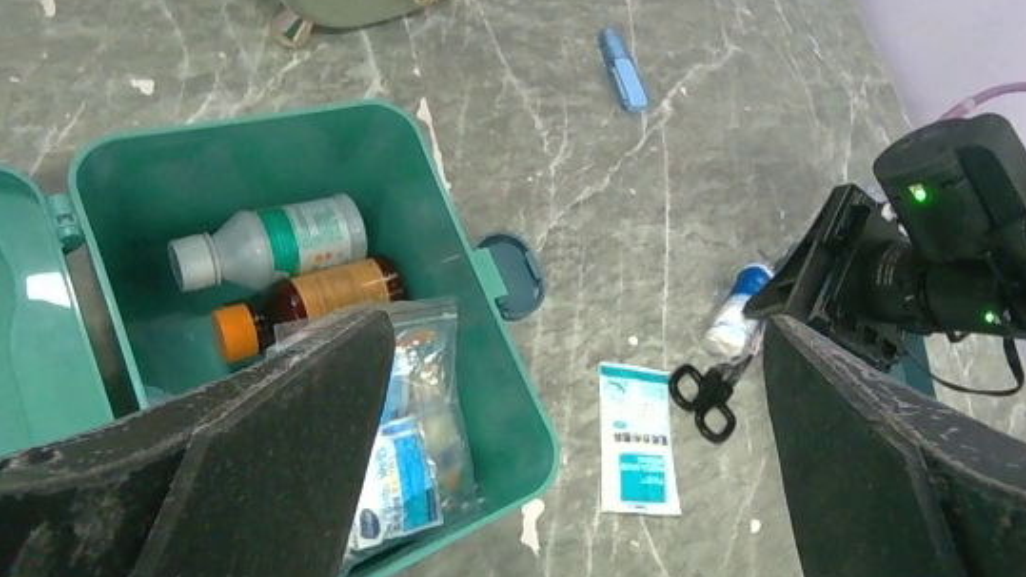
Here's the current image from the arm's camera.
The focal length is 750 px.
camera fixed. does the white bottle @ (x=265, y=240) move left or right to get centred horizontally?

Right

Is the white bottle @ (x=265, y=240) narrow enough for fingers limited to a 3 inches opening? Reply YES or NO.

YES

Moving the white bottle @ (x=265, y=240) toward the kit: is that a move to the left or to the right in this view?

Right

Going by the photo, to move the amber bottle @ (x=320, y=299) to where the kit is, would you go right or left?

Right

